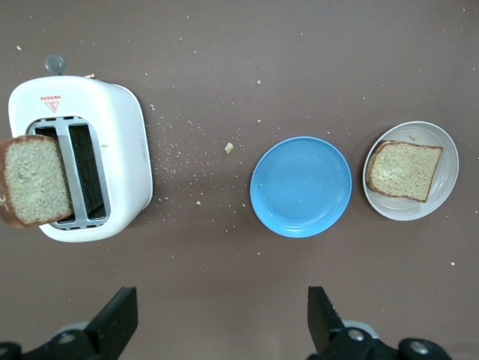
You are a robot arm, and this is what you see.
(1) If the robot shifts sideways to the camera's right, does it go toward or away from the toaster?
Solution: away from
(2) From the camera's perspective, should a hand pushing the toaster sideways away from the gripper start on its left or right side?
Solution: right
